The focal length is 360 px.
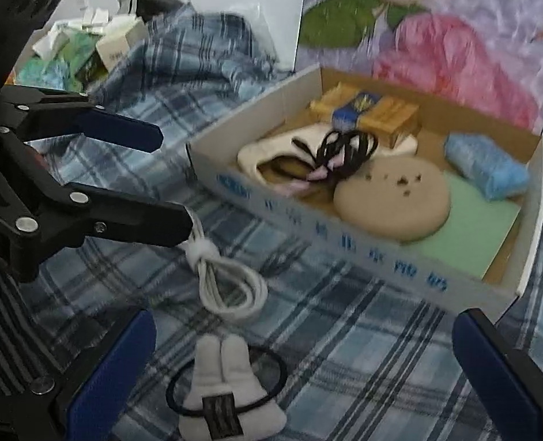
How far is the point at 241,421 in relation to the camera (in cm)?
12.9

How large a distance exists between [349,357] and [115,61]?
1.568ft

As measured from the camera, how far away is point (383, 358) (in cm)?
16.1

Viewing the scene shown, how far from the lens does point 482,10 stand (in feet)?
0.77

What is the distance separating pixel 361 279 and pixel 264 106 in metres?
0.18

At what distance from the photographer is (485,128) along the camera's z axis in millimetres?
261

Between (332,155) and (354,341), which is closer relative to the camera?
(354,341)

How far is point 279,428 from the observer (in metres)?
0.14

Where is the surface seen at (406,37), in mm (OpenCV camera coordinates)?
(131, -180, 298)

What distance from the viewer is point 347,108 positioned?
288 mm

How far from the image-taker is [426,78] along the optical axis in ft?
0.99

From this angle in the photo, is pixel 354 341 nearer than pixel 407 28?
Yes

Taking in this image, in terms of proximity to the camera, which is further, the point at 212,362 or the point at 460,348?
the point at 212,362

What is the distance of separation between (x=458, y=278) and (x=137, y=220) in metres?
0.15

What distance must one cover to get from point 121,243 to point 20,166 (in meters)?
0.14

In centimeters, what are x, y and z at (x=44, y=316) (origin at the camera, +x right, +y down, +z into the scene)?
(-14.7, 6.2, 18.9)

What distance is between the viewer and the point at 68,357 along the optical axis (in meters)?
0.17

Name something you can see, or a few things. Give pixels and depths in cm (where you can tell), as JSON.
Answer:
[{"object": "coiled white cable", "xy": [226, 278]}, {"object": "plaid cloth", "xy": [361, 428], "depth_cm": 13.8}, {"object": "plush bunny hair tie", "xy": [229, 399]}, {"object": "cardboard box", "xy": [361, 252], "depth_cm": 19.2}]
